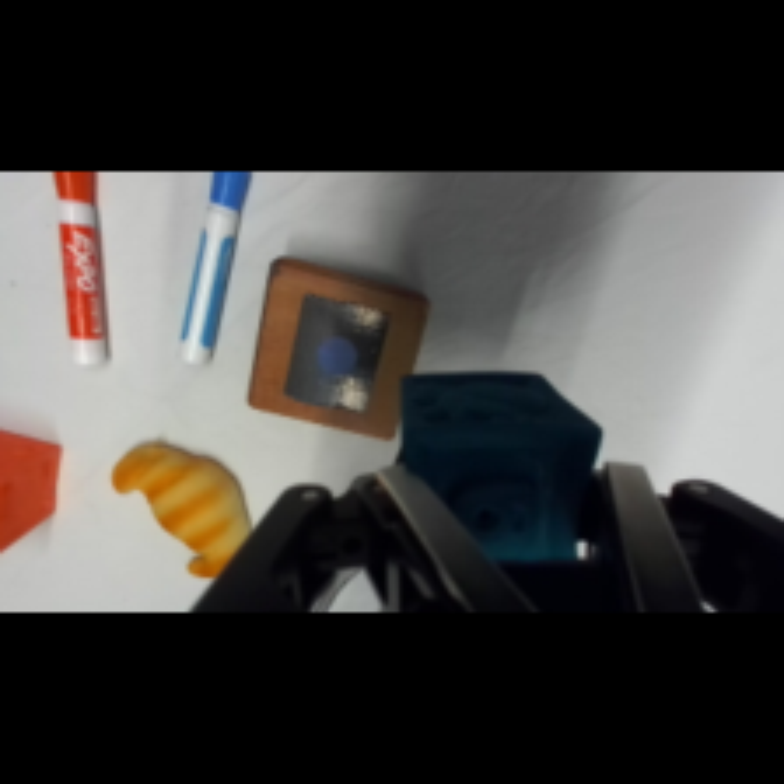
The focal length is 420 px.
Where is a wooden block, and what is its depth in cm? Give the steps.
Pixel: (292, 281)
Edge pixels: (260, 330), (412, 368)
Span in pixels = √((412 - 260)² + (368 - 330)²) = 157 px
True span ≈ 8.8 cm
Distance from the camera = focal length × true span / span in pixels = 420 × 8.8 / 157 = 23.5 cm
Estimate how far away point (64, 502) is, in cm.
30.6
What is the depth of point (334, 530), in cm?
10.6
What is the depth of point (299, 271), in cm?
22.8
